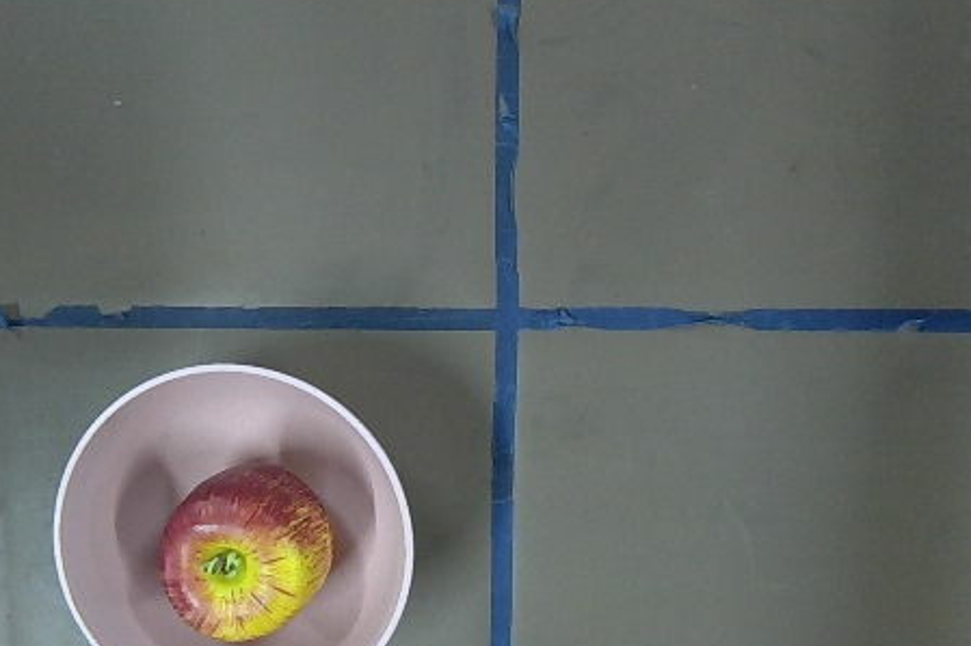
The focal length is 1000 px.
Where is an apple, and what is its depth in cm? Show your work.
Pixel: (247, 539)
Endpoints: (180, 616), (308, 487)
Size in pixels = sqrt((308 - 180)**2 + (616 - 487)**2) = 182 px
Real size ~ 7.4 cm
Depth = focal length * real size / size in pixels = 1000 * 7.4 / 182 = 40.7 cm
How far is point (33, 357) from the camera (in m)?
0.47
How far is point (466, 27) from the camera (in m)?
0.43
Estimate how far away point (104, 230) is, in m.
0.46
